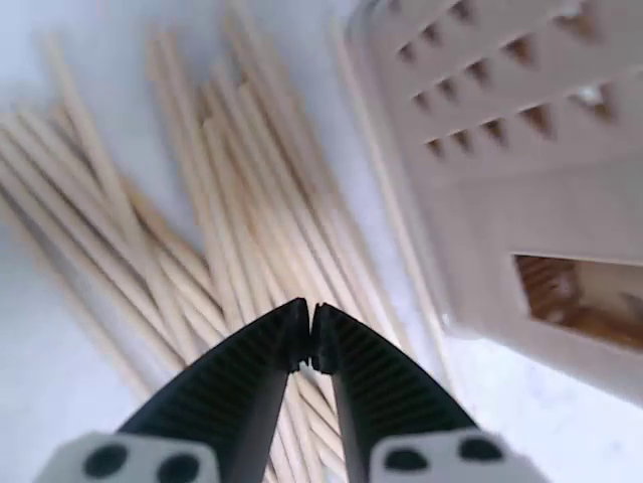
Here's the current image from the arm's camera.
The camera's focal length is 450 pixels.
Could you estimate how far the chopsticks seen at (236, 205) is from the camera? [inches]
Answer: 6.5 in
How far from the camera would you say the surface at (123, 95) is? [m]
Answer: 0.156 m
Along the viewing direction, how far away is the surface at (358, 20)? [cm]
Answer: 17.8 cm
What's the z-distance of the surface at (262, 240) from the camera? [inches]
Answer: 6.6 in
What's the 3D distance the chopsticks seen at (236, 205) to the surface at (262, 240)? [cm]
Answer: 1.6 cm
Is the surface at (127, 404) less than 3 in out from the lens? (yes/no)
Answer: no
